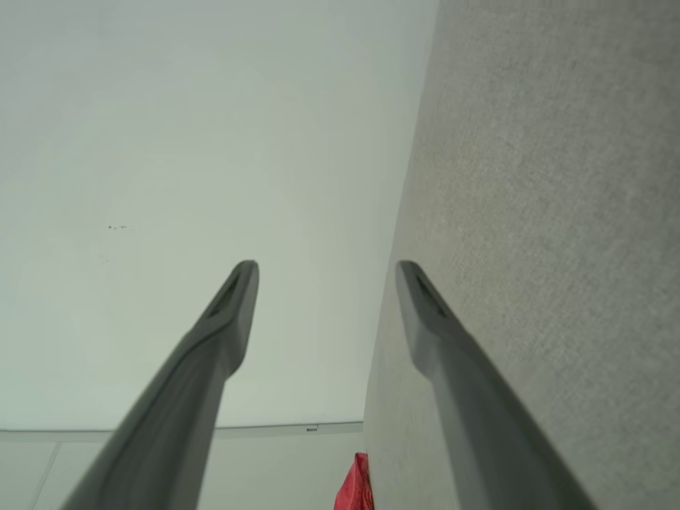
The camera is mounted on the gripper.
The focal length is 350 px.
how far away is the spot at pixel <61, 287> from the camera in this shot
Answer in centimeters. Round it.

73 cm.

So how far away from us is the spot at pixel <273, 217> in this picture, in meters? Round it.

0.68 m.

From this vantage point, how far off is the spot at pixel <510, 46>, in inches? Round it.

8 in.

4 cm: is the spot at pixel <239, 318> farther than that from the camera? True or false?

True.

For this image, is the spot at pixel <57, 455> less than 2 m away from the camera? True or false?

True.

